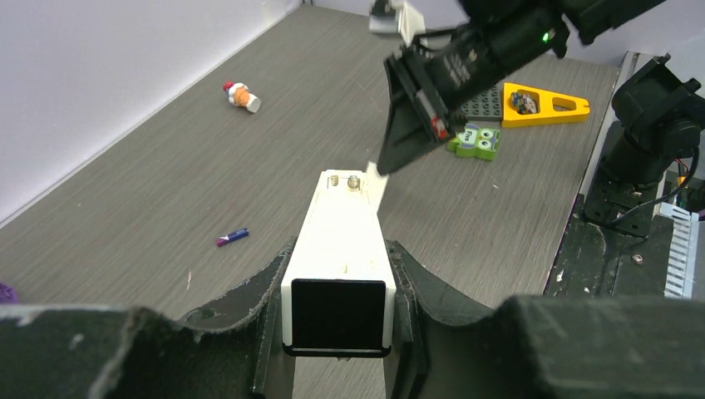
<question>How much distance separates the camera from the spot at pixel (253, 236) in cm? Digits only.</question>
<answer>48.0</answer>
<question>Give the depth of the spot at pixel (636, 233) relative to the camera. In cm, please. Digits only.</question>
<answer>41.9</answer>
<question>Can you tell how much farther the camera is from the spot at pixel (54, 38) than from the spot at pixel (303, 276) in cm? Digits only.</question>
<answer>44.2</answer>
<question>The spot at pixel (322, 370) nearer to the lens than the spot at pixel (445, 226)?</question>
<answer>yes</answer>
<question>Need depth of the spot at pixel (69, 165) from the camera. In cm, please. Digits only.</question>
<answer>60.8</answer>
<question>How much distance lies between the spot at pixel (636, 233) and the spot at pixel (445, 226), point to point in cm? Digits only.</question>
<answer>22.0</answer>
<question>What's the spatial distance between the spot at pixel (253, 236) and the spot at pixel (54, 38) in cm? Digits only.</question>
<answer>43.4</answer>
